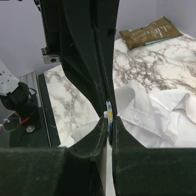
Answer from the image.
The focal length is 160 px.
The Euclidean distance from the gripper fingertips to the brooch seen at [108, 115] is 5 millimeters.
